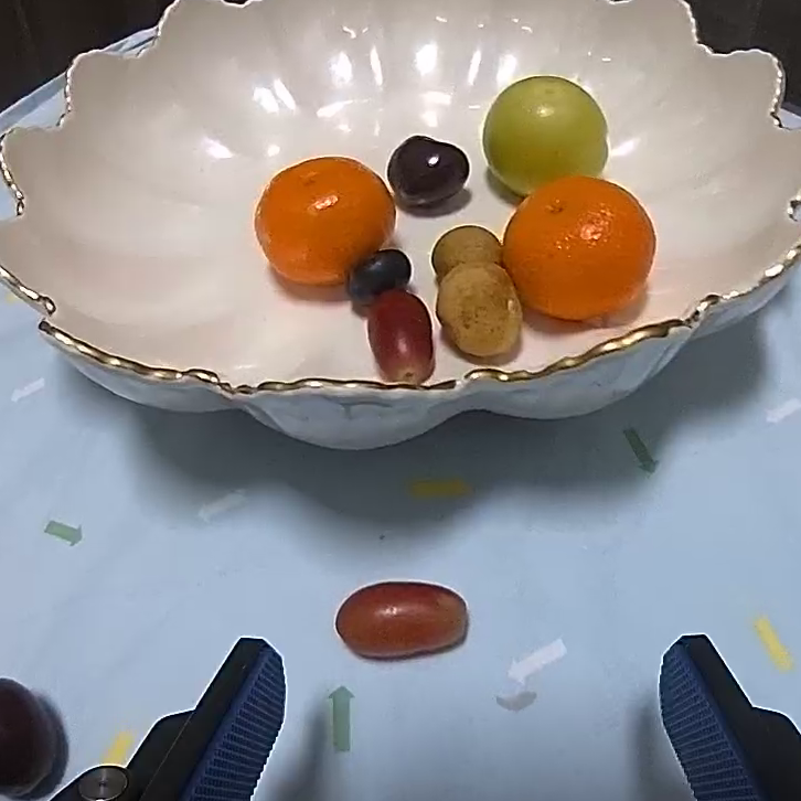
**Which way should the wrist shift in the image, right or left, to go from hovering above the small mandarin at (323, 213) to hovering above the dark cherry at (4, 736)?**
left

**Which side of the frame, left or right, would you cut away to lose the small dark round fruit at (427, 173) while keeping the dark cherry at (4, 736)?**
right

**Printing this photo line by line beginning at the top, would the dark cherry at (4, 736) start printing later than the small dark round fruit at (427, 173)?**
yes

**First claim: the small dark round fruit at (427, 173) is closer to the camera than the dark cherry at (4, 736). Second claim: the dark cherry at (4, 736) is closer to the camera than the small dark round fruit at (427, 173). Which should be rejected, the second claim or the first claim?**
the first claim

